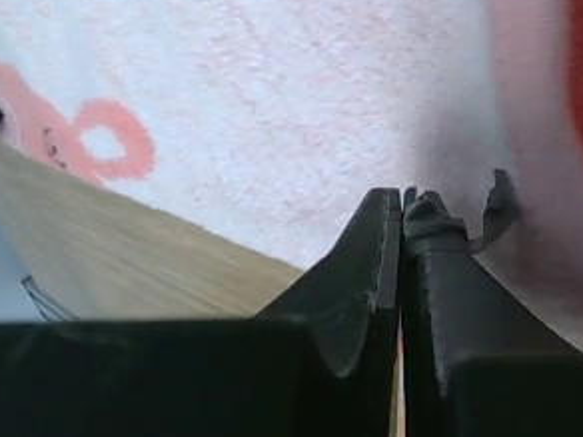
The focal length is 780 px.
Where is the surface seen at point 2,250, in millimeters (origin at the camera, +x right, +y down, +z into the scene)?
(-295, 29, 878)

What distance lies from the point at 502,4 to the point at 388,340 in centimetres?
5.9

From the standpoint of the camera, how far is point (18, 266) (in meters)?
0.89

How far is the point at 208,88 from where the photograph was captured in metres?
0.22

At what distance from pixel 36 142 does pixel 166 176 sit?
0.527ft

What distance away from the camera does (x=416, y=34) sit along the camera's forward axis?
0.14 metres

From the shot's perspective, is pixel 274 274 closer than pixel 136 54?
No

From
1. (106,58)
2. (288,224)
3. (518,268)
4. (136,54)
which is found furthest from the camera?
(106,58)

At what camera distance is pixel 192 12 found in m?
0.20

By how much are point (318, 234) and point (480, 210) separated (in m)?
0.07

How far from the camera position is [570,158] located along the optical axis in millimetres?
121

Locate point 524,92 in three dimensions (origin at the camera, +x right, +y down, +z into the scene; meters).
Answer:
(0.037, -0.020, 0.120)

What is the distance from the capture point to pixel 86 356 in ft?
0.12

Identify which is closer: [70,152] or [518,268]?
[518,268]

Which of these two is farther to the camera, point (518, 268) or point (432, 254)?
point (518, 268)

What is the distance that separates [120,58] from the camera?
25.9 cm

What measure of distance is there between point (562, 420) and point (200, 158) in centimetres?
22.4

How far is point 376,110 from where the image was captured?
0.526 ft

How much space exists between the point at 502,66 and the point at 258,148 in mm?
101

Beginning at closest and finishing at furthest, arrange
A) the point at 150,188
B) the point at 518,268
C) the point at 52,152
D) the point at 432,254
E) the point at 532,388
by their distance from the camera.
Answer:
the point at 532,388, the point at 432,254, the point at 518,268, the point at 150,188, the point at 52,152

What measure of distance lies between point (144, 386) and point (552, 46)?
93 mm

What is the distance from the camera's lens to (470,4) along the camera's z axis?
12.1 cm

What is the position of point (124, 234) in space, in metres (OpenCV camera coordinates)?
(-0.084, 0.007, 0.426)
